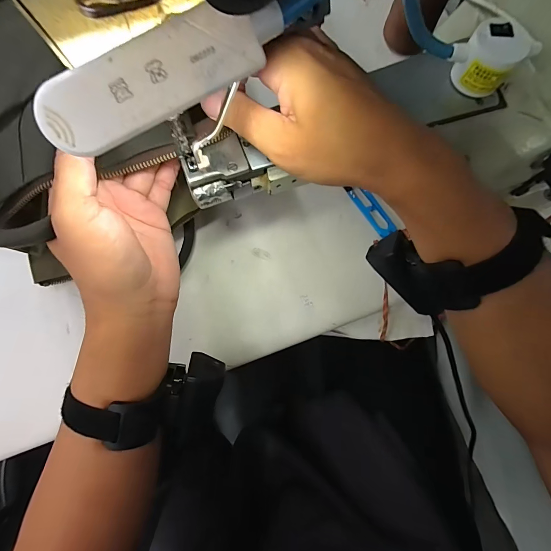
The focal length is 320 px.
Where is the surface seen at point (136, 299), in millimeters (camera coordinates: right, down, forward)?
(-87, 15, 197)

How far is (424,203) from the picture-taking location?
7.23 inches

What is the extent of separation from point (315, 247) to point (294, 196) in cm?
6.6

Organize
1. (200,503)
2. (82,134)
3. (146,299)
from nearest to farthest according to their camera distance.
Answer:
(82,134)
(146,299)
(200,503)

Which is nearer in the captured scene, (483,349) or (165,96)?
(165,96)

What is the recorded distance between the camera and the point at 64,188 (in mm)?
175

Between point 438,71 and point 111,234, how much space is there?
0.256 m

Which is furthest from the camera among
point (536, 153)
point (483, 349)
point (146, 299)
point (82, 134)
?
point (536, 153)

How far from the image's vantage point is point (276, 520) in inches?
15.50

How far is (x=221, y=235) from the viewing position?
13.83 inches

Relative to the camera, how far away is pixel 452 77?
0.237 meters

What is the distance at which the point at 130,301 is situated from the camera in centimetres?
19.5

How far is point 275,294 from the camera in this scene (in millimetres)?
339

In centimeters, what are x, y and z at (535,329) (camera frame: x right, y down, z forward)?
(16.4, 3.4, 20.2)

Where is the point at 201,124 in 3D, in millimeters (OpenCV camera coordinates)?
(-50, -101, 213)

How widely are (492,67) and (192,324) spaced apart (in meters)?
0.317

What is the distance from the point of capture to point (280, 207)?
362 mm

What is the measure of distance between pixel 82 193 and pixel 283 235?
212 millimetres

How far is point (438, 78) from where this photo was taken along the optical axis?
0.240m

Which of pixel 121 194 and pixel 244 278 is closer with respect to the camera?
pixel 121 194

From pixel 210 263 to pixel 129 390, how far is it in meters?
0.160

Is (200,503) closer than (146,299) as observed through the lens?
No

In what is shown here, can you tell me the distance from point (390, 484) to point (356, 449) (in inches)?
2.09
